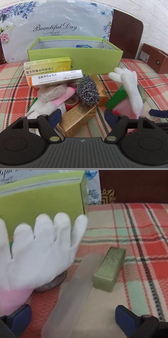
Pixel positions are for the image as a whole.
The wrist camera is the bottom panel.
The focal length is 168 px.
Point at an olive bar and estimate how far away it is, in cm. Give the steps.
Location: (109, 267)
Endpoints: (99, 264), (119, 272)
Apparent size = sqrt((119 - 99)^2 + (272 - 264)^2) = 22 px
True size ≈ 2.6 cm
Depth = focal length * true size / apparent size = 168 * 2.6 / 22 = 19.9 cm
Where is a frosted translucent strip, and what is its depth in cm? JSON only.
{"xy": [70, 301], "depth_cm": 18.8}
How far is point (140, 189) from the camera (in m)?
0.379
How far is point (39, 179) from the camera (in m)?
0.383
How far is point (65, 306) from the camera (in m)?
0.182
